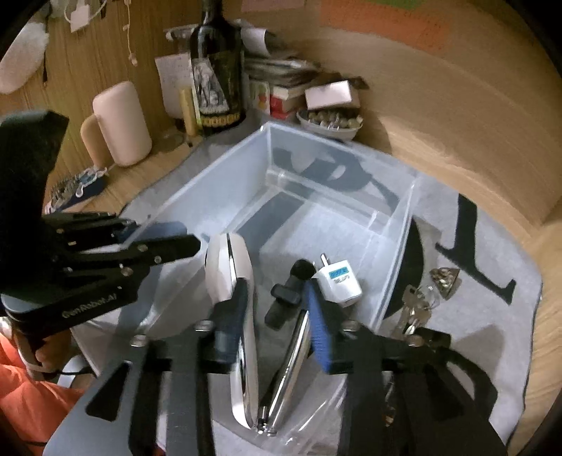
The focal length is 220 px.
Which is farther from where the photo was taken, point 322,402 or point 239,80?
point 239,80

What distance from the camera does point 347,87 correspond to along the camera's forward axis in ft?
0.81

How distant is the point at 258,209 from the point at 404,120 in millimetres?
285

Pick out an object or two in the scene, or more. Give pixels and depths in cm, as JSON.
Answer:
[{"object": "keys", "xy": [415, 309], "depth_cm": 16.4}, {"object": "metal tube", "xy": [291, 354], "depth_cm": 13.5}]

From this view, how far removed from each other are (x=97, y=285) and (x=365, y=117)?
41.4cm

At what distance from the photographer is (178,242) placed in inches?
5.57

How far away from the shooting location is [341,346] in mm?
65

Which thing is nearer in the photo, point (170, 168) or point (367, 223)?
point (367, 223)

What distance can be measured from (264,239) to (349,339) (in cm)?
15.3

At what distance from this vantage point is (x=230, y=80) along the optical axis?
0.776 feet

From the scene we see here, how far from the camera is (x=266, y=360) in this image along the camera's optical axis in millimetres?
146

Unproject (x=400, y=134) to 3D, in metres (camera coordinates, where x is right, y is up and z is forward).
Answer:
(0.214, 0.170, 0.298)

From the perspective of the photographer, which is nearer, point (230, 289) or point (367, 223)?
point (230, 289)

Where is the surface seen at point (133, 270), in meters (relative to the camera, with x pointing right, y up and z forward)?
(-0.078, -0.021, 0.099)

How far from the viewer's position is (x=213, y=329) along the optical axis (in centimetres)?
7.4

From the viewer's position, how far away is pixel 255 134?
199 millimetres

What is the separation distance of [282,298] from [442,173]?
0.35 meters

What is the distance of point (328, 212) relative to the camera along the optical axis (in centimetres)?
23.3
